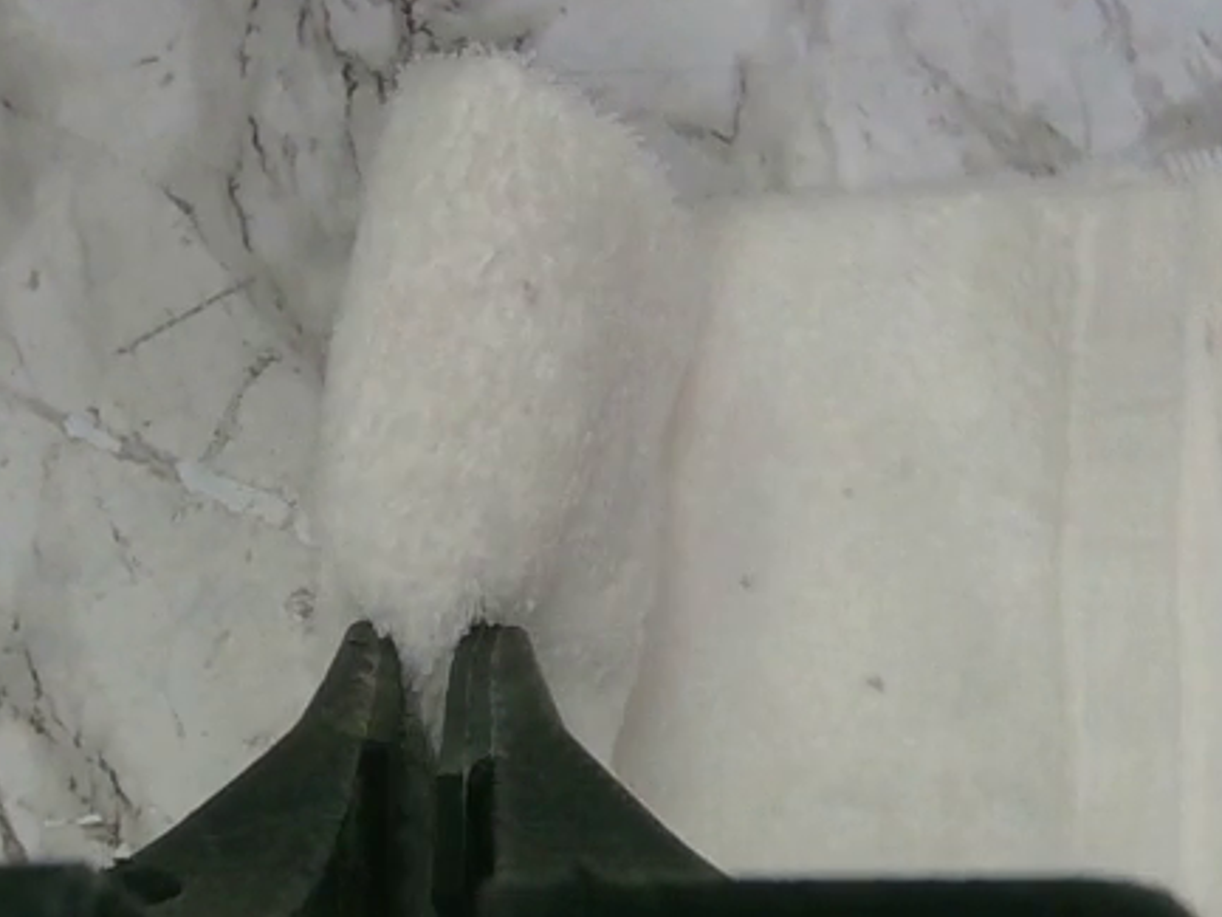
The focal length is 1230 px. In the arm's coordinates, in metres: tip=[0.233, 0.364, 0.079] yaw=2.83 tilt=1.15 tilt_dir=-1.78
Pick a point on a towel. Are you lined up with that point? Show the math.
Towel: at (969, 557)
Spot straight below the gripper: (544, 697)
Error right in the image ≈ 0.071 m
Error up in the image ≈ 0.020 m
Image right, in the arm's axes = (cos(yaw), sin(yaw)) = (cos(2.83), sin(2.83)) = (-0.952, 0.307)
Image up, in the arm's axes = (-sin(yaw), cos(yaw)) = (-0.307, -0.952)
Move = error right × image right + error up × image up = 0.071 × (-0.952, 0.307) + 0.020 × (-0.307, -0.952) = (-0.074, 0.003) m
Target = tip + move = (0.233, 0.364) + (-0.074, 0.003) = (0.159, 0.367) m
Length of the move = √((-0.074)² + 0.003²) = 0.074 m
Lined up (within 0.02 m)? 0.074 ≥ 0.02, so no
